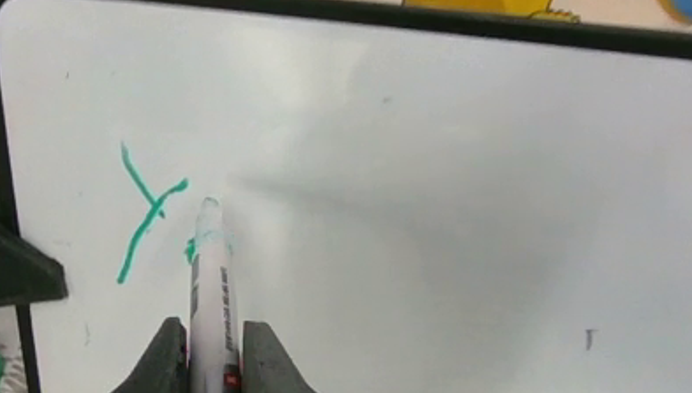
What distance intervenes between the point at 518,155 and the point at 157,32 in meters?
0.105

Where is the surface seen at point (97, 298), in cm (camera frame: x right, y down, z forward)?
(-8.7, 3.6, 25.5)

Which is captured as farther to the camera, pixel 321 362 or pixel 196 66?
pixel 321 362

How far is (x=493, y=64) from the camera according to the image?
20.5 centimetres

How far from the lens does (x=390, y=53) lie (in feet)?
0.678

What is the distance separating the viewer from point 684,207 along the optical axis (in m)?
0.214

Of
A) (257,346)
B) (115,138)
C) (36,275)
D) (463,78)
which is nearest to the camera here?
(257,346)

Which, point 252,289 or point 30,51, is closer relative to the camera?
point 30,51

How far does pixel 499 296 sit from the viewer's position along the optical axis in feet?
0.763

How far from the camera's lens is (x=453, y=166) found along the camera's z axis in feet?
0.714

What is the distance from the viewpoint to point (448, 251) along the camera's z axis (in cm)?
22.8

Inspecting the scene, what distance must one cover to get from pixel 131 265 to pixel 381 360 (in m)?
0.088

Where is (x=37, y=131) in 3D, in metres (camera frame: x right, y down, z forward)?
(-0.098, -0.021, 0.230)

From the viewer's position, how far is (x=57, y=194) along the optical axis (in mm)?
239

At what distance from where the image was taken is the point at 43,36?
0.217 metres

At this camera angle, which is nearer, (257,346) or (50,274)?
(257,346)

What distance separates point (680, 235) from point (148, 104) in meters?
0.151

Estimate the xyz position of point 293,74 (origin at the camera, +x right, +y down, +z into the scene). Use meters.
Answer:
(-0.015, -0.033, 0.212)

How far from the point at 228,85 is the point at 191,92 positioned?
0.012 meters

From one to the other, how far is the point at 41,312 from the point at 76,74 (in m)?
0.096

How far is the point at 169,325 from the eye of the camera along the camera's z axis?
139 millimetres

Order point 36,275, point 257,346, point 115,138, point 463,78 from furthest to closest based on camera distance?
point 36,275 > point 115,138 > point 463,78 > point 257,346

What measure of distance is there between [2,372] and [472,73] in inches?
10.79
